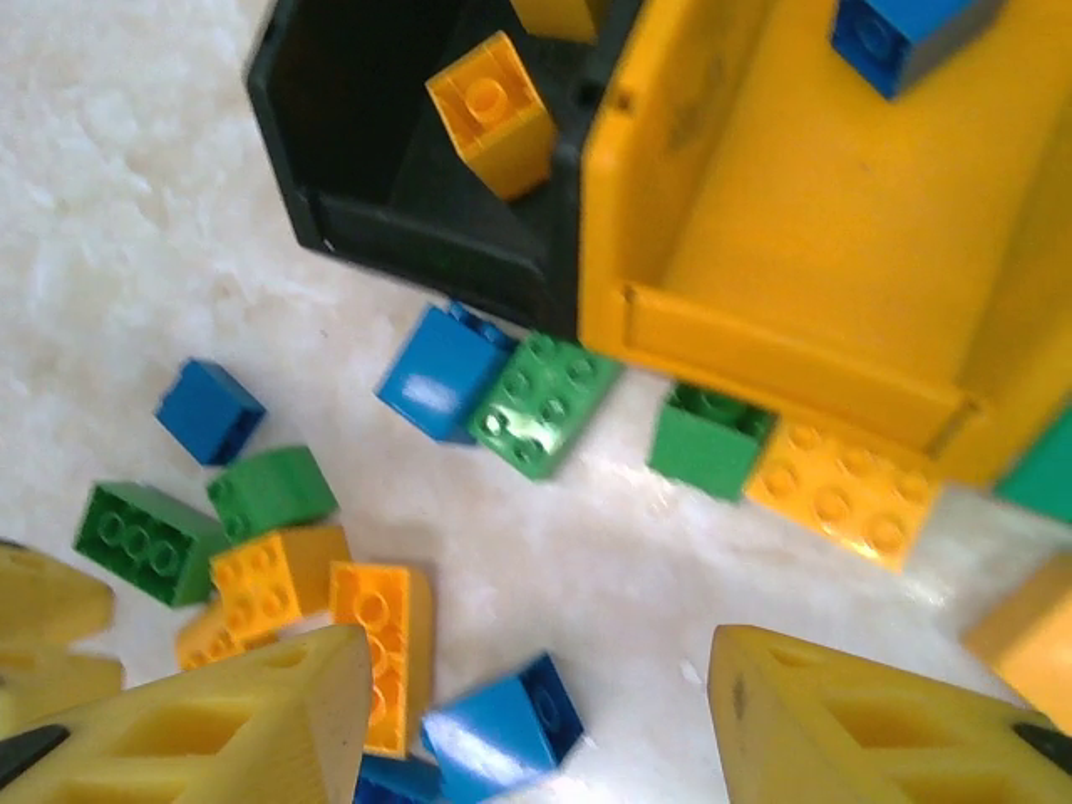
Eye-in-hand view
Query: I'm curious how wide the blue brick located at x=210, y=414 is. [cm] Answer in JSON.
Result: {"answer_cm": 4.1}
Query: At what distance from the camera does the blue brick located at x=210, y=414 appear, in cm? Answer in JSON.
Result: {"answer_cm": 27.7}
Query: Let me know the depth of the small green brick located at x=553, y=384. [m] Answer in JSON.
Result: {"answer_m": 0.225}
